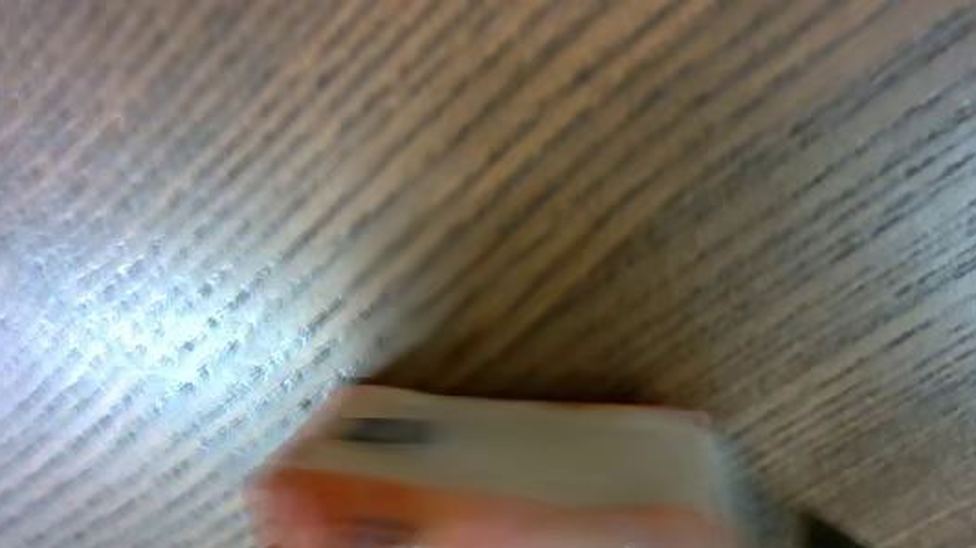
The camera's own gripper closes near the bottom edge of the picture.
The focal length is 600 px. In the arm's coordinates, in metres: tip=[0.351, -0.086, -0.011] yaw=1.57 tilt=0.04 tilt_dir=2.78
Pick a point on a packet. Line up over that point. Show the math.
Packet: at (503, 532)
Where the gripper would land: (569, 529)
Gap right in the image ≈ -0.008 m
Gap up in the image ≈ 0.022 m
Image right, in the arm's axes = (cos(yaw), sin(yaw)) = (cos(1.57), sin(1.57)) = (0.001, 1.000)
Image up, in the arm's axes = (-sin(yaw), cos(yaw)) = (-1.000, 0.001)
Move = gap right × image right + gap up × image up = -0.008 × (0.001, 1.000) + 0.022 × (-1.000, 0.001) = (-0.022, -0.008) m
Goal = tip + move = (0.351, -0.086) + (-0.022, -0.008) = (0.329, -0.094) m
Length of the move = √((-0.022)² + (-0.008)²) = 0.023 m
Lined up before moving (within 0.02 m)? 0.023 ≥ 0.02, so no
